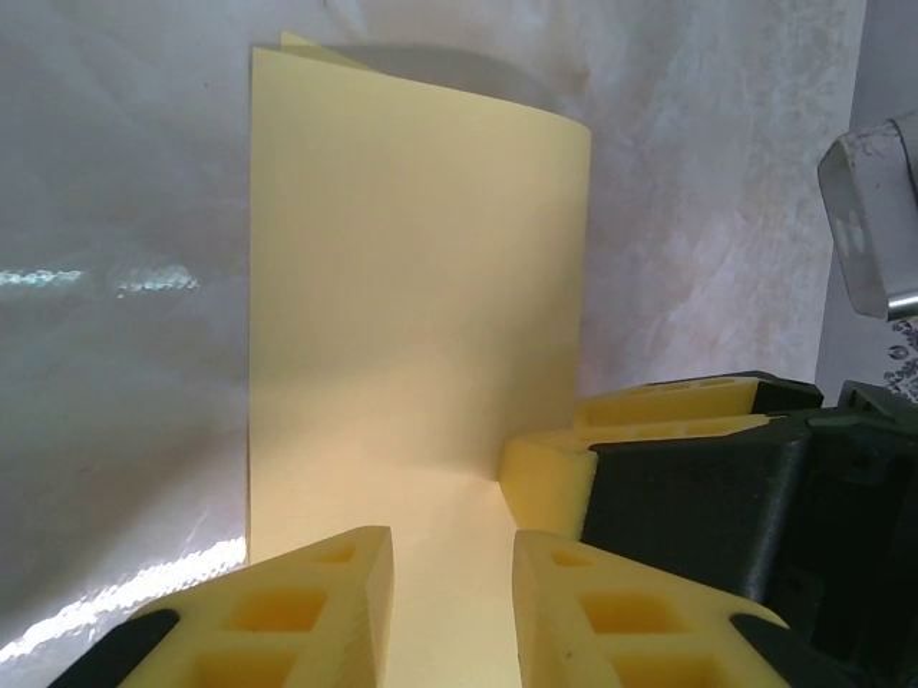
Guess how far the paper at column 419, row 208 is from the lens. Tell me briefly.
About 13.2cm from the camera.
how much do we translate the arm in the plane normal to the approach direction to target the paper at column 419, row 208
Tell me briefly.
0.8cm to the left and 4.4cm up, then it's aligned.
